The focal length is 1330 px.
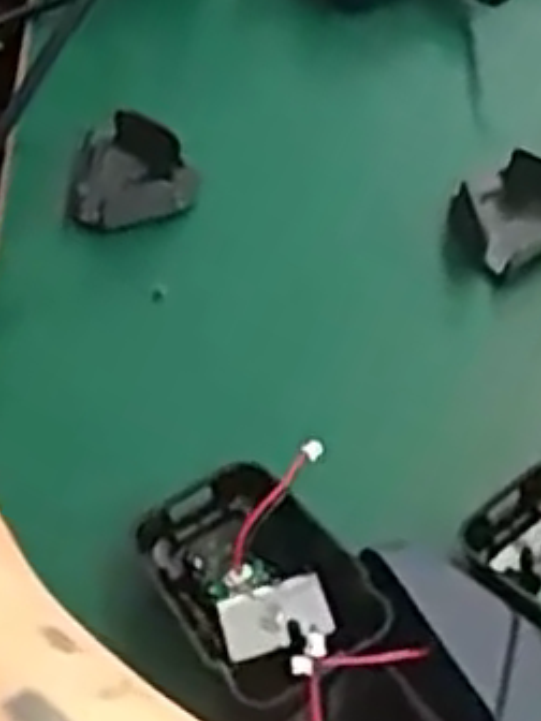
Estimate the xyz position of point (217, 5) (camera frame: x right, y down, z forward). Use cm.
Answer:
(-1.9, -12.3, 46.6)

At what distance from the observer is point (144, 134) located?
0.430m

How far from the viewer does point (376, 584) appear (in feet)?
1.058

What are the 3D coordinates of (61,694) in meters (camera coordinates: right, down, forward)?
(-0.036, 0.057, 0.222)

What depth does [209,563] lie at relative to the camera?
0.361m

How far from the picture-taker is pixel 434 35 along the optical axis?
463mm

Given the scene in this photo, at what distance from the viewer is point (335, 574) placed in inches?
13.33

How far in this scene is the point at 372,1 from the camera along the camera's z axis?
18.33 inches

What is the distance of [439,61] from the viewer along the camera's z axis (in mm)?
461

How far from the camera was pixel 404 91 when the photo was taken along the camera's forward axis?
45.5 cm

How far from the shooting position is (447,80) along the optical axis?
0.458 meters
